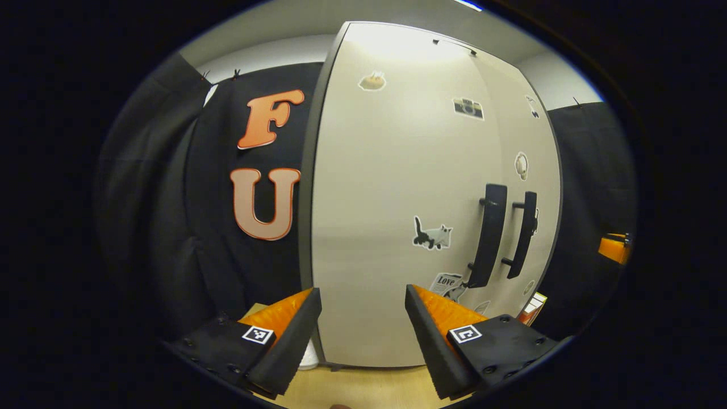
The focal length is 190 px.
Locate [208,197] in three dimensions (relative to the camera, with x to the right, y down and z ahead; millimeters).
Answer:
(-718, -50, 624)

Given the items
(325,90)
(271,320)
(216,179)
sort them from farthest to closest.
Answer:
(216,179) → (325,90) → (271,320)

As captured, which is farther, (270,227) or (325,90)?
(270,227)

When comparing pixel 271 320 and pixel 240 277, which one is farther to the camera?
pixel 240 277

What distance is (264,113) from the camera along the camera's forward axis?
2.084 ft

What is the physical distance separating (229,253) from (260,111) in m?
0.76

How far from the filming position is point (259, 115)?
0.63m

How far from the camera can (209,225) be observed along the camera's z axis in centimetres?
62.9

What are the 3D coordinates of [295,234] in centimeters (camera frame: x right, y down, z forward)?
(-27.7, 12.9, 70.4)

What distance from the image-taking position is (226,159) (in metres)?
0.63

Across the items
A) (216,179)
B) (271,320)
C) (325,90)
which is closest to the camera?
(271,320)

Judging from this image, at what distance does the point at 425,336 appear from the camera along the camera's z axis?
7.4cm

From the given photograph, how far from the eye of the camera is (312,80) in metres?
0.67

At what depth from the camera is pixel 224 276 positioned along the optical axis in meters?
0.65

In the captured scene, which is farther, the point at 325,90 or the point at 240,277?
the point at 240,277

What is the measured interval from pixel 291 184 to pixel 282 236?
0.24 m

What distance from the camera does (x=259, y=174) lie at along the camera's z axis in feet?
2.12

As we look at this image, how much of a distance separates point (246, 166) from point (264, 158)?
0.10 m

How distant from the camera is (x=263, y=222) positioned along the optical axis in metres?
0.67

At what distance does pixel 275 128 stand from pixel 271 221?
17.66 inches

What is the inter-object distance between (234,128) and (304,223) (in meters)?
0.80

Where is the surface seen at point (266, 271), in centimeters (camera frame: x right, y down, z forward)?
(-43.3, 33.1, 69.4)

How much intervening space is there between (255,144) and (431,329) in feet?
2.76
